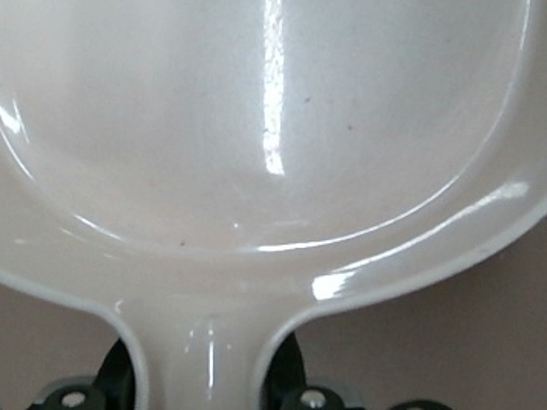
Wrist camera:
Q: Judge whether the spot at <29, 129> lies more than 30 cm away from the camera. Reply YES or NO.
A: NO.
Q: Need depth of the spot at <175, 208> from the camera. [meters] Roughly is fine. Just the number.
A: 0.20
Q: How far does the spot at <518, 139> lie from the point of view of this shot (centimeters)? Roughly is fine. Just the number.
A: 18
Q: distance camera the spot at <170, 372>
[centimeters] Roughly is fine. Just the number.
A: 14
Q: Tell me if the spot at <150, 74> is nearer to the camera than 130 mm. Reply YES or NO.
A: NO.
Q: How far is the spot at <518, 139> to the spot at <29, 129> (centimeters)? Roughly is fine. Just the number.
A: 16
